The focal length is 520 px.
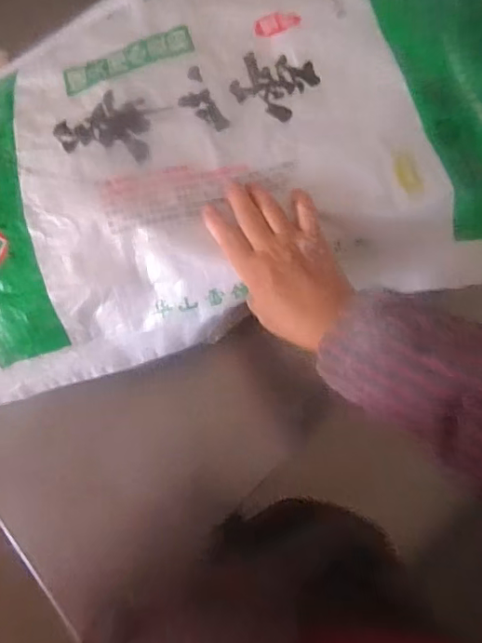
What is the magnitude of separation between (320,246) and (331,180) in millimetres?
92

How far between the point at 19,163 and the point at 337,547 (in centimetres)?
48.6

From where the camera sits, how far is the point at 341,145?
0.519m

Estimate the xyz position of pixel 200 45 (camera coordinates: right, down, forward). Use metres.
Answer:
(-0.042, -0.296, 0.518)

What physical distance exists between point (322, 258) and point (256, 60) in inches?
9.24

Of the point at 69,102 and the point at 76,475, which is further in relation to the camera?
the point at 76,475

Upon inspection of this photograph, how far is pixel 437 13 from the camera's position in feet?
1.797

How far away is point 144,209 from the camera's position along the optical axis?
48.4 centimetres

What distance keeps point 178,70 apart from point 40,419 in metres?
0.406

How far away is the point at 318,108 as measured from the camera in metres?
0.522

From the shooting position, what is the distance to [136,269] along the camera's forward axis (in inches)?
19.41

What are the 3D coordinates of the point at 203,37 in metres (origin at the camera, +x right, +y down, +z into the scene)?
(-0.039, -0.306, 0.520)

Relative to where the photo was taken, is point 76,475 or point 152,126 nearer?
point 152,126

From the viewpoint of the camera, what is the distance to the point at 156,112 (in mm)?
503

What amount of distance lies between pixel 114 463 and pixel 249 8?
0.520 m

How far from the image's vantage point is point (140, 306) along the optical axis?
513 millimetres

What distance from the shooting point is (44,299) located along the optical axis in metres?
0.496

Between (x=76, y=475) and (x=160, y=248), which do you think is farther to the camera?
(x=76, y=475)

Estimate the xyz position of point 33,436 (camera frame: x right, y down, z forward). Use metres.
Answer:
(-0.227, 0.121, 0.578)

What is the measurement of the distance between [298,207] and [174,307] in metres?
0.151

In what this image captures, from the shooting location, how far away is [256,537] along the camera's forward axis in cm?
57.3
